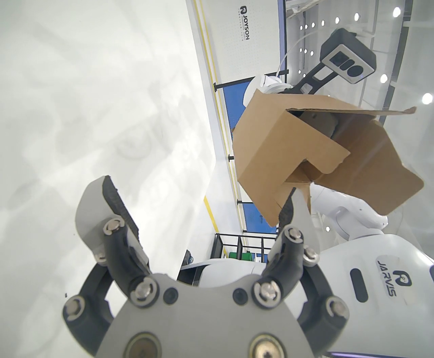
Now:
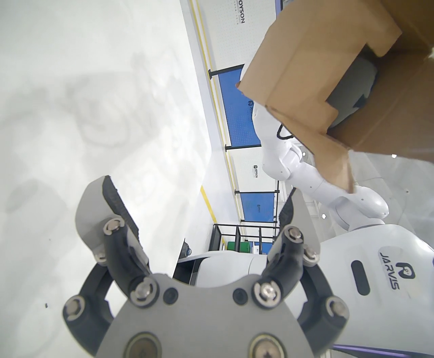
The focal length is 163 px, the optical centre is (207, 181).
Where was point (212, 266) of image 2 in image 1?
[213, 273]
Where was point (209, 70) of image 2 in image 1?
[214, 83]
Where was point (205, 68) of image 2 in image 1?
[211, 82]
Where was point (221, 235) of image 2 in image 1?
[223, 245]
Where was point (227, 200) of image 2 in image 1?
[230, 210]
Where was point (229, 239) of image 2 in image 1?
[230, 250]
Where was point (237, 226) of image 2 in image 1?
[239, 236]
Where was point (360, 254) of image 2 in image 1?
[359, 262]
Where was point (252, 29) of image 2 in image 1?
[256, 45]
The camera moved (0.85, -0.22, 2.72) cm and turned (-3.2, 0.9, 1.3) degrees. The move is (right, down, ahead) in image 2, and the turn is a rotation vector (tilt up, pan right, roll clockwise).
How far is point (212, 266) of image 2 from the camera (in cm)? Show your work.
Match in image 1: (213, 273)
Lens distortion: small
Without the rotation = (213, 273) rotated by (3.2, -0.9, -1.3) degrees = (212, 261)
Parallax in y = 261 - 266 = -5 px, too small to triangulate
Depth ≈ 54.9 cm
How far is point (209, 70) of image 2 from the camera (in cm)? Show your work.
Match in image 1: (214, 83)
Lens distortion: small
Without the rotation = (214, 83) rotated by (3.2, -0.9, -1.3) degrees = (209, 70)
Parallax in x = 209 - 209 = 0 px, too small to triangulate
Depth ≈ 263.4 cm
